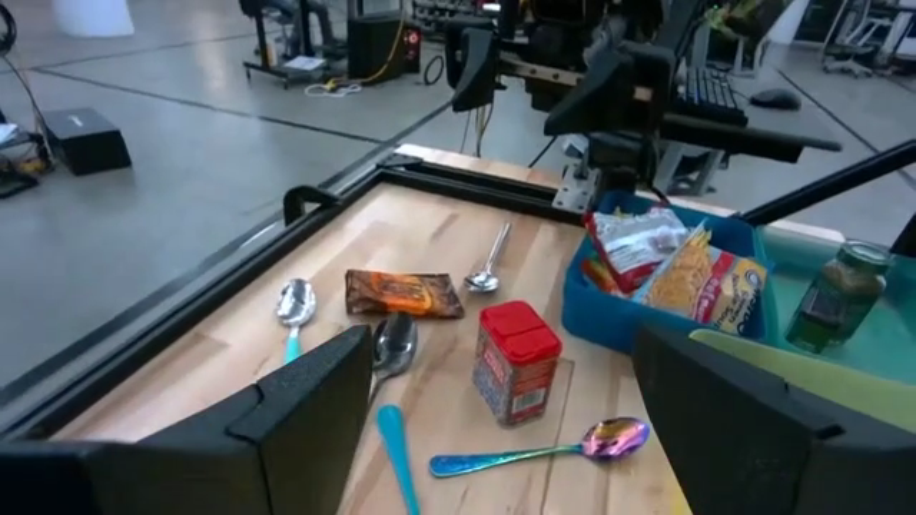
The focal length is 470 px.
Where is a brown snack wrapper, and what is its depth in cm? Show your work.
Location: (418, 293)
Edges: (346, 291), (455, 296)
Size in pixels = sqrt((455 - 346)^2 + (296 - 291)^2) = 109 px
Physical size: about 12.0 cm
Distance = focal length * physical size / size in pixels = 470 * 12.0 / 109 = 51.7 cm
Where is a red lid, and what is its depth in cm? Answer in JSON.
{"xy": [525, 341], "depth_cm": 35.5}
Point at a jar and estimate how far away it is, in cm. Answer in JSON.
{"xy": [840, 298], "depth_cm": 45.7}
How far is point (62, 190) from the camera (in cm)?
250.8
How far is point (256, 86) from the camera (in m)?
4.44
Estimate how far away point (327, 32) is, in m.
4.76
